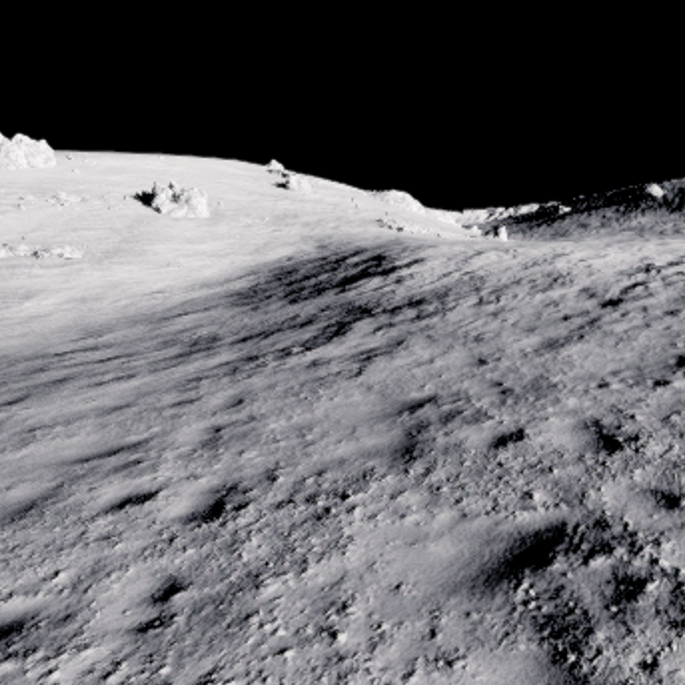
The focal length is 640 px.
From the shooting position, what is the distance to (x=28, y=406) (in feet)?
39.6

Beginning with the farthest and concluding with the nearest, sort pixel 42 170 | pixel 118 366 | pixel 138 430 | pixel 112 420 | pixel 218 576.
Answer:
pixel 42 170 > pixel 118 366 > pixel 112 420 > pixel 138 430 > pixel 218 576

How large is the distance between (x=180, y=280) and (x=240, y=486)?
32.3m

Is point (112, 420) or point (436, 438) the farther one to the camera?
point (112, 420)

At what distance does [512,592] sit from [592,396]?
4.46 metres

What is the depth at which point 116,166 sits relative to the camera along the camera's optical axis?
73.7 m

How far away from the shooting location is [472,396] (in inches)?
364

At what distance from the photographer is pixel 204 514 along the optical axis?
261 inches

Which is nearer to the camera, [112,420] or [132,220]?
[112,420]

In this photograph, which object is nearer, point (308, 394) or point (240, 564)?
point (240, 564)

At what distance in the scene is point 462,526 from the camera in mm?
5667

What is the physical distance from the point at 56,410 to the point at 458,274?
1504cm

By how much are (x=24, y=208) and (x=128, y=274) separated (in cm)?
2121

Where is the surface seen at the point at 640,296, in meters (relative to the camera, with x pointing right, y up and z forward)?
(6.77, 1.13, 14.62)

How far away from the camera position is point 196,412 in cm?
1039

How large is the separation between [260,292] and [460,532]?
79.7 feet

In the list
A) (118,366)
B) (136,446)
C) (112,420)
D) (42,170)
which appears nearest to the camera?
(136,446)

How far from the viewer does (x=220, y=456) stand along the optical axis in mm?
8237

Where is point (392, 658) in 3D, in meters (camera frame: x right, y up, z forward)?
(0.30, -1.85, 4.22)

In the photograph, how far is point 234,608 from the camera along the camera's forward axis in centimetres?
496

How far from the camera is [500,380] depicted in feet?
32.3

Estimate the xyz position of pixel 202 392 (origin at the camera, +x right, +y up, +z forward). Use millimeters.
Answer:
(-2495, -799, 11664)

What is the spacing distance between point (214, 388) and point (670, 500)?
805cm
